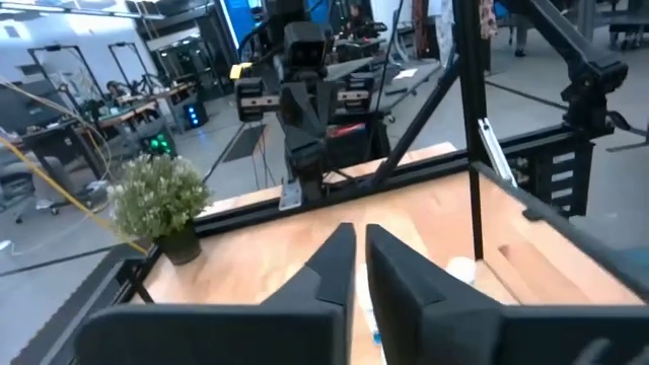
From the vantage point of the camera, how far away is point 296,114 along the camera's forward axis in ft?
1.361

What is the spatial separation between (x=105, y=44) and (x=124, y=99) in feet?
2.462

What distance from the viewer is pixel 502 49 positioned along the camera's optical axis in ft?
17.181

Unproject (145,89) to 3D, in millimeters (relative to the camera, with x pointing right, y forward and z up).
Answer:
(-2649, 4759, 1398)

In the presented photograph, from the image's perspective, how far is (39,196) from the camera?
12.908 feet

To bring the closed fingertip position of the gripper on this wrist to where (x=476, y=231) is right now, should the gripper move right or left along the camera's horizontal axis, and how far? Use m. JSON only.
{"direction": "right", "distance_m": 0.168}

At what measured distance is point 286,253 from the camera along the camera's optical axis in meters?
0.608

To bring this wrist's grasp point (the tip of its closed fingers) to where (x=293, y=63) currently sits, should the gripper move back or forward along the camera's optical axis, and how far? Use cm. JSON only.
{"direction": "forward", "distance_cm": 30.7}

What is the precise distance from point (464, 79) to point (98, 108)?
16.761 ft

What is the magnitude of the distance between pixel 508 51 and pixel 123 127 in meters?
5.893

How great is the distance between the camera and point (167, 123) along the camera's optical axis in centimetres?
499.7

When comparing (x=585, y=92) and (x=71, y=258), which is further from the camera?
(x=71, y=258)

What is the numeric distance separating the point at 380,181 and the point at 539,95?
339.9 centimetres

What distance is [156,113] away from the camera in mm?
4794

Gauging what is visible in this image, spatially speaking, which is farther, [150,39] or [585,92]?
[150,39]

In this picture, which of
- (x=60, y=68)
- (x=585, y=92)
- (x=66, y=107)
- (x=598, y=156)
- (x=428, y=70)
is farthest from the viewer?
(x=60, y=68)

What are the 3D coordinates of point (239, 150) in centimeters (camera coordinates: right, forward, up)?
(-113.9, 429.7, 45.7)

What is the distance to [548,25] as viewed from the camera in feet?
2.251

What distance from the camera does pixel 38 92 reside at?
379.9 centimetres

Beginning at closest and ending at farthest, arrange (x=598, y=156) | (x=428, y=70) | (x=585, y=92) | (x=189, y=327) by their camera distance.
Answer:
(x=189, y=327) < (x=585, y=92) < (x=428, y=70) < (x=598, y=156)

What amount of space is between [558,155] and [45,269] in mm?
3791

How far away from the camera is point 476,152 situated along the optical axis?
27.09 inches

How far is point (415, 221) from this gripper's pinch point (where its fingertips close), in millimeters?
512

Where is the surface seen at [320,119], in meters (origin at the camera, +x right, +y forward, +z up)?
(-0.007, 0.393, 0.079)

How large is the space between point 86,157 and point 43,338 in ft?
9.102

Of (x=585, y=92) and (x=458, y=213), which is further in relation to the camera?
(x=585, y=92)

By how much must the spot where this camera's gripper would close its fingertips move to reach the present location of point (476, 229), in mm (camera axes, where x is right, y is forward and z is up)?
(168, 280, -34)
